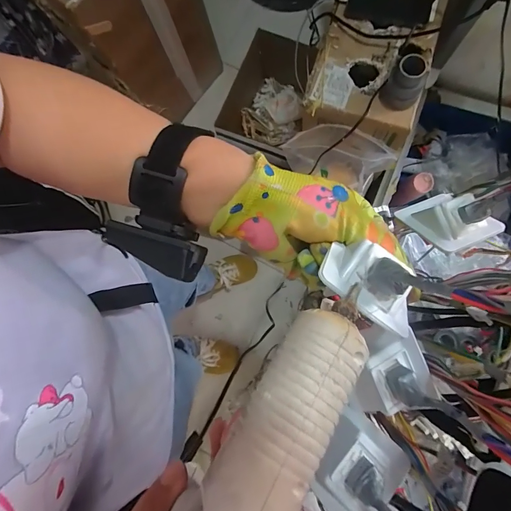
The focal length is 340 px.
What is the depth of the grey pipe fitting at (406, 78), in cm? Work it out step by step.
Opposite edges: (421, 55), (389, 109)
Real size: about 10.9 cm
Apparent size = sqrt((421 - 389)^2 + (109 - 55)^2) = 63 px
Distance from the camera = focal length * real size / apparent size = 340 * 10.9 / 63 = 58.8 cm
